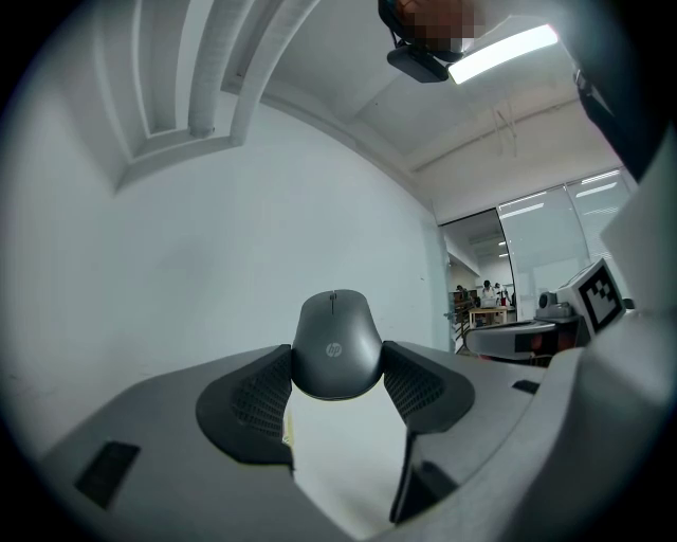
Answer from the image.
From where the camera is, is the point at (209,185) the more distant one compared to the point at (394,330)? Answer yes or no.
no

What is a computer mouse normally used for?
Moving a cursor and clicking

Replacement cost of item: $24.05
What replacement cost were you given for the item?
The replacement cost I was given is $24.05.

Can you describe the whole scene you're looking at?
I'm in an indoor room with plain white walls, and my gripper is holding a dark HP computer mouse between its two black fingers. On the right, a glass partition and an opening lead to another area with a table and people in the background. A bright light is on at the ceiling, and pipes or beams run along the upper left.

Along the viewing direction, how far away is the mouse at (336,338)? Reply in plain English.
Roughly 0.085m.

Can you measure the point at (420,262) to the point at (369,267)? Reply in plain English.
roughly 0.805m

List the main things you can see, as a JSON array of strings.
["computer mouse", "gripper fingers", "white wall", "ceiling light", "glass partition", "black-and-white square marker", "table"]

